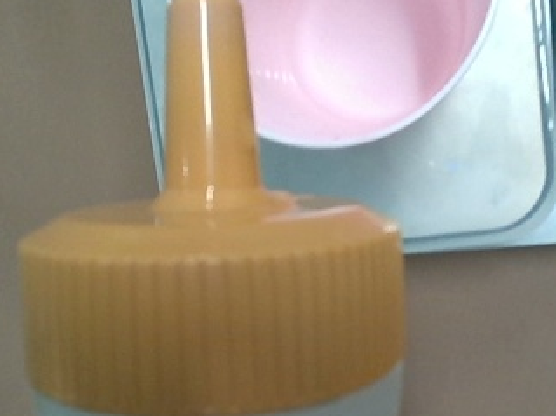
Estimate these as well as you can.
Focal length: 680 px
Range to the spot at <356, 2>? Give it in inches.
9.6in

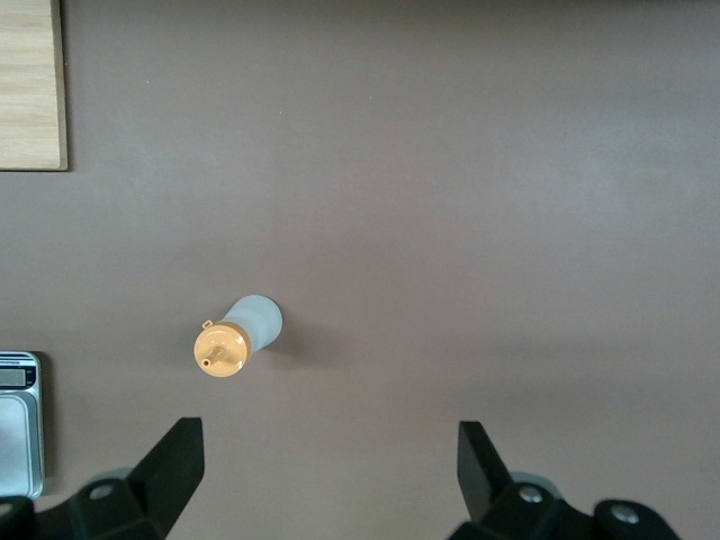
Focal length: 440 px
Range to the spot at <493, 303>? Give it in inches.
23.3in

